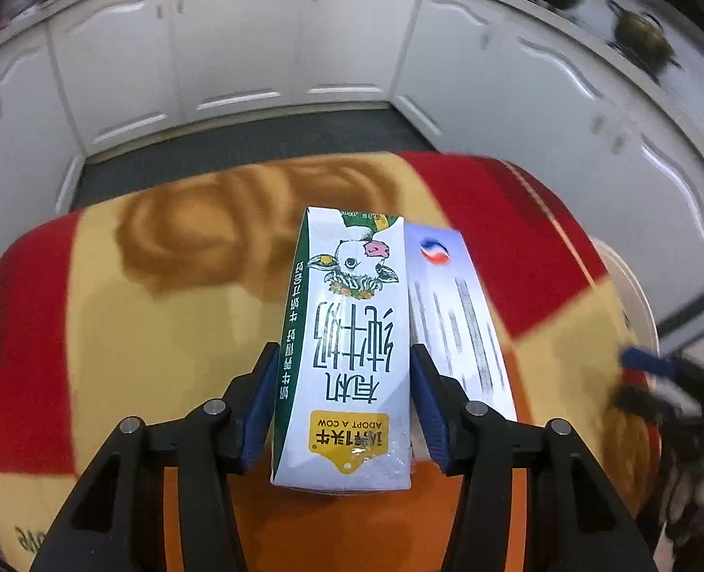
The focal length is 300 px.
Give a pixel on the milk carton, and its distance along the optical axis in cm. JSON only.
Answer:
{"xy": [344, 351], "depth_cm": 10.2}

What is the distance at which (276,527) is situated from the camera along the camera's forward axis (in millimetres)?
94

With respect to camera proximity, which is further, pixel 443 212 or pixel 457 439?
pixel 443 212

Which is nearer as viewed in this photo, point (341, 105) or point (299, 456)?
point (299, 456)

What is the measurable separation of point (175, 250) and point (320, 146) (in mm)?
990

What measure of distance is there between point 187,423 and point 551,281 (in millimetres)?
233

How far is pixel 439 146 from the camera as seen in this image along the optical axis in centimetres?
103.2

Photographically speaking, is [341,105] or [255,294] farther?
[341,105]

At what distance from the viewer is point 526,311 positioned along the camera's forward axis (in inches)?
6.72

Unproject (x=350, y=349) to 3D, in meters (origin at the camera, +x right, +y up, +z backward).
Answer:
(-0.001, -0.022, -0.102)

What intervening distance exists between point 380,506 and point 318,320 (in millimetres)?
90

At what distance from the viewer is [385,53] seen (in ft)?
3.098

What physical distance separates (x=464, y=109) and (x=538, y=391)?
1004mm

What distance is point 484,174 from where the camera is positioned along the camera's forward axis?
0.238 metres

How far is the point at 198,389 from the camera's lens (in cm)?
11.8

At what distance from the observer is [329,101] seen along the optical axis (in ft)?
3.577

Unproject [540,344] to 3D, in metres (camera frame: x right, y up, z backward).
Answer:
(0.120, -0.037, -0.160)

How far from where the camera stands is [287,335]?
0.339ft
